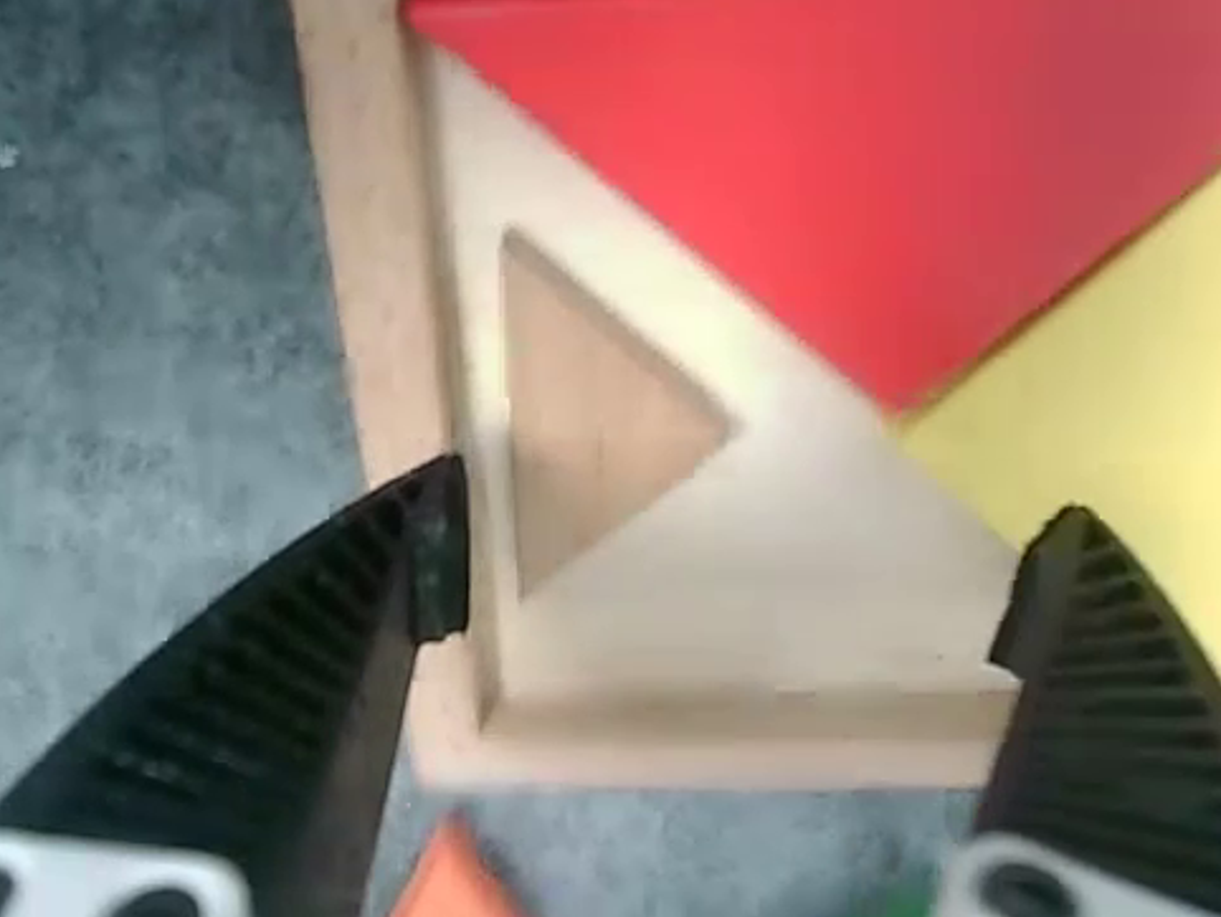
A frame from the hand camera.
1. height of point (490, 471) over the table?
around 0.0 cm
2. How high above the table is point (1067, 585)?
around 3.4 cm
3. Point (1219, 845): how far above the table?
around 6.7 cm
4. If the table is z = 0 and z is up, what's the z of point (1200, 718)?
around 5.3 cm
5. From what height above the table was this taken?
around 12.2 cm
